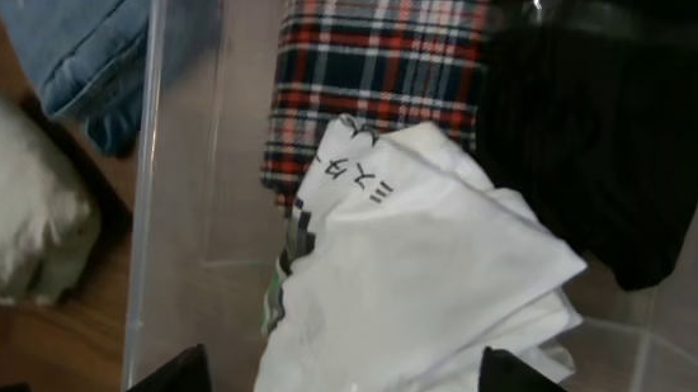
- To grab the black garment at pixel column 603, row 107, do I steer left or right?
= right
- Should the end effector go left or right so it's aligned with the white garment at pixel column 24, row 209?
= left
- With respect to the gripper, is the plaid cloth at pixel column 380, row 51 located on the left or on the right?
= right
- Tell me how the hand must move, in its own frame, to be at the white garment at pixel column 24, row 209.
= left: 27.7 cm, down: 6.5 cm, forward: 23.6 cm
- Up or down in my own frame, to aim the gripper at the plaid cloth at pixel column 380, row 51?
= up
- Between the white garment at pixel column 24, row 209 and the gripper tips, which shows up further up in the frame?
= the white garment at pixel column 24, row 209
